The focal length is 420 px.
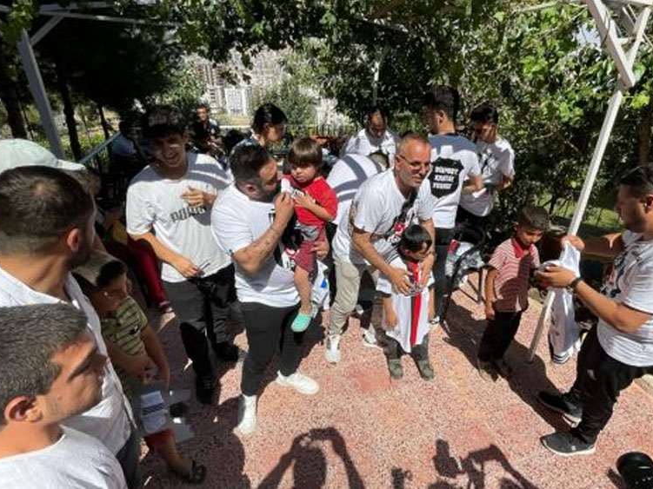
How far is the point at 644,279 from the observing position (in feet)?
6.51

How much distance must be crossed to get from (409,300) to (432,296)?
0.24 m

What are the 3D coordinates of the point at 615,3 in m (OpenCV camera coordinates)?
(1.76, -1.47, 2.45)

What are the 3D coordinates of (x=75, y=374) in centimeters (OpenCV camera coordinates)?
(-65, 34, 113)

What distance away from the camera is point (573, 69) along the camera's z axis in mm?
3853

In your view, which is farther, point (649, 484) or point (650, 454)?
point (650, 454)

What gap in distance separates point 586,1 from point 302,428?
3.21m

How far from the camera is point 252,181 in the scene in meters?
2.34

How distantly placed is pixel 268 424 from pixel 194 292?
106cm

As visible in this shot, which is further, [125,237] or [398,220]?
[125,237]

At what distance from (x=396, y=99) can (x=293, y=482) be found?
10.9 m

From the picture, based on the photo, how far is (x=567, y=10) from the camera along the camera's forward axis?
285 centimetres

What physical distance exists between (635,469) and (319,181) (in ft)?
8.55

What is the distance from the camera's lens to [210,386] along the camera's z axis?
3.19 meters

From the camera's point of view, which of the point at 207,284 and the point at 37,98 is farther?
the point at 37,98

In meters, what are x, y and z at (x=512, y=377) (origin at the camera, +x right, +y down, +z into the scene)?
(1.55, 1.10, 3.39)

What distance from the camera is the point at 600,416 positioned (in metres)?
2.48

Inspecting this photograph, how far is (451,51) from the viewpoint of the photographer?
452 centimetres

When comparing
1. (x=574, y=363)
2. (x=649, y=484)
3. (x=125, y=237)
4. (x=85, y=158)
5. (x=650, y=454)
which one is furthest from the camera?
(x=85, y=158)

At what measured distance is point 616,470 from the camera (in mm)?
2568

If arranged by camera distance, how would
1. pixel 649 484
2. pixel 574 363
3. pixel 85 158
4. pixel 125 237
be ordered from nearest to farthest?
pixel 649 484 → pixel 574 363 → pixel 125 237 → pixel 85 158

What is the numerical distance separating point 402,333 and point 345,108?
46.3 feet

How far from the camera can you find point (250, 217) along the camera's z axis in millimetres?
2392
